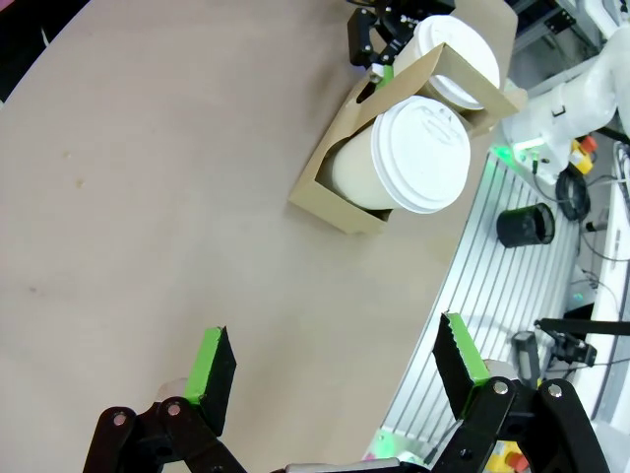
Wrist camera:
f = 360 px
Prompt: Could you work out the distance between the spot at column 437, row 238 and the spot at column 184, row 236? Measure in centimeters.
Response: 31.7 cm.

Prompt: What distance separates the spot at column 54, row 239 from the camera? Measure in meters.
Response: 0.313 m.

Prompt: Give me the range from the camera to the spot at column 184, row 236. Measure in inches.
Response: 14.2 in.

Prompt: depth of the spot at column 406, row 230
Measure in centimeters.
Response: 44.4 cm.

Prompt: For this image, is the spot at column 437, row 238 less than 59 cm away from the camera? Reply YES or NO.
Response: YES.

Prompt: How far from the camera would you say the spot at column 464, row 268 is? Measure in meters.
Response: 0.645 m.

